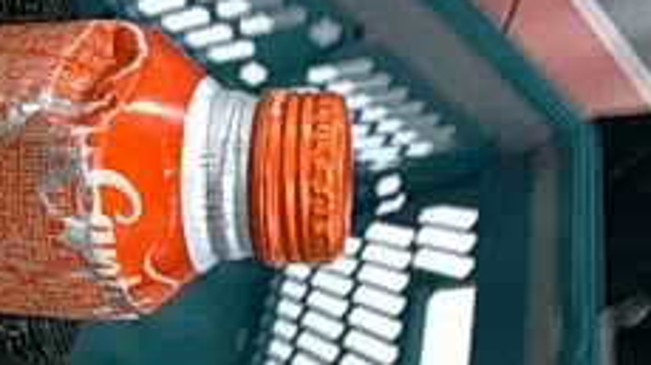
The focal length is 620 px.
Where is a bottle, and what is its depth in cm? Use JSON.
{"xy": [41, 174], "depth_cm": 12.8}
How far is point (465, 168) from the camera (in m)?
0.347
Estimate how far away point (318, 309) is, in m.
0.384
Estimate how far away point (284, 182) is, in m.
0.140
